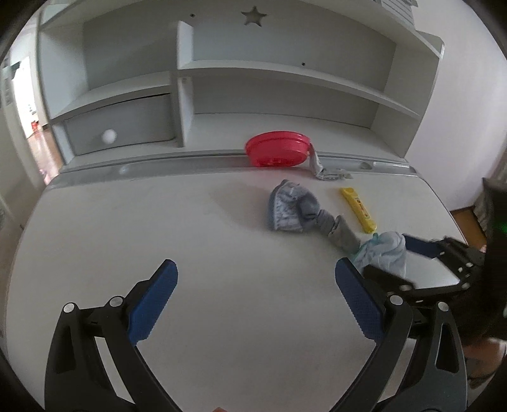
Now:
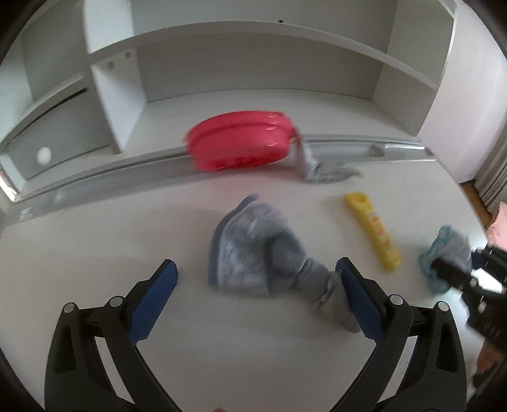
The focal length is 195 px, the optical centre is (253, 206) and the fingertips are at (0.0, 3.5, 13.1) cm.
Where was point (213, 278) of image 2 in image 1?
[271, 219]
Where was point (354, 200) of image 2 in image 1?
[345, 191]
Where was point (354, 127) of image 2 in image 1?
[352, 148]
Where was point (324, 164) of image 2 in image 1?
[327, 168]
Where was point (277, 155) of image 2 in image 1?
[299, 160]
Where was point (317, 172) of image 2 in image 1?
[322, 173]
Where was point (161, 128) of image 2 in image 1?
[211, 134]
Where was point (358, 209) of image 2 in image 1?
[348, 196]
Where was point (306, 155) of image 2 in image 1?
[317, 160]
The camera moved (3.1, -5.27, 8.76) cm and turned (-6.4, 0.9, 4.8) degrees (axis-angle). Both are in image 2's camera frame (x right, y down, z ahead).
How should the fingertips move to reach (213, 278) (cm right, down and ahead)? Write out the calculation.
Match in image 1: (271, 219)
Lens distortion: small
Corrected for the turn = (271, 219) rotated by (6.4, -0.9, -4.8) degrees = (268, 196)
Disparity in y = 196 − 278 = -82 px
Pixels from centre = 196 − 206 = -10 px
Depth = (focal length × move down − pixels from centre × move ahead) / disparity = (195 × (-5.27) − (-10) × 8.76) / (-82) = (-1027.65 − (-87.6)) / (-82) = -940.05 / (-82) = 11.5 cm
Right of the camera ≈ -2.5 cm
Down from the camera ≈ 4.5 cm
Offset = (right, down, depth) − fingertips = (-2.5, 4.5, 11.5) − (0.0, 3.5, 13.1) = (-2.5, 1.0, -1.6) cm
Would closing now pinch that exact spot? maybe
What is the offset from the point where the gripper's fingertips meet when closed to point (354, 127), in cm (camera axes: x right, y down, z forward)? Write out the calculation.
Match in image 1: (352, 148)
Lens distortion: too large to triangulate
Depth ≈ 24.4 cm
Right of the camera ≈ 15.0 cm
Down from the camera ≈ -11.7 cm
Offset = (right, down, depth) − fingertips = (15.0, -11.7, 24.4) − (0.0, 3.5, 13.1) = (15.0, -15.2, 11.3) cm
Would closing now pinch that exact spot? no
